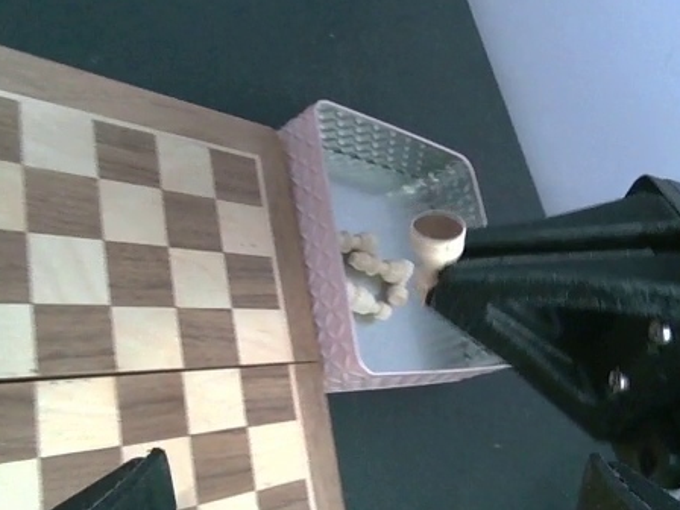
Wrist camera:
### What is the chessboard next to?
The chessboard is next to a pink textured container.

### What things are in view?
Chessboard, pink container, pale chess pieces, black gripper, dark surface.

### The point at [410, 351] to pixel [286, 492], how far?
Roughly 163 millimeters.

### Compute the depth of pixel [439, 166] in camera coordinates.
Roughly 479 millimeters.

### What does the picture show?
A black gripper holds a pale chess piece over a pink container of similar pieces, beside a wooden chessboard on a dark surface.

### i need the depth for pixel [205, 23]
Roughly 387 millimeters.

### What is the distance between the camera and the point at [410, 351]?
Roughly 419 millimeters.

